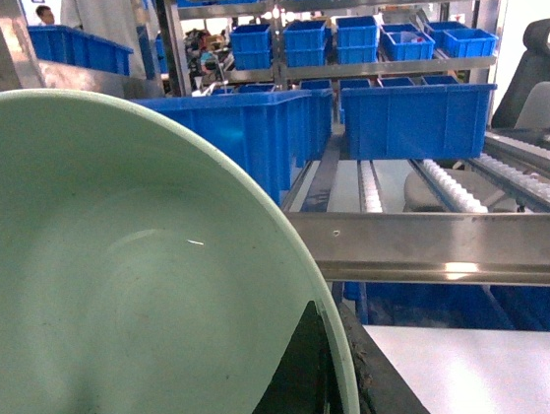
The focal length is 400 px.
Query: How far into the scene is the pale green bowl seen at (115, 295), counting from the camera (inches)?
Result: The depth is 4.8 inches.
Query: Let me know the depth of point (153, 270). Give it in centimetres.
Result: Approximately 11.9 centimetres.
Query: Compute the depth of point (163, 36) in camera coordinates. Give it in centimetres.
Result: Roughly 110.6 centimetres from the viewpoint.
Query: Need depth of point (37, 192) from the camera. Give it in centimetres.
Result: I'd estimate 10.9 centimetres.
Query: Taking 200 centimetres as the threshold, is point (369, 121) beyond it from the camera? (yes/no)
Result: no
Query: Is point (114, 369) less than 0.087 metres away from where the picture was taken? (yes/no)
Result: no
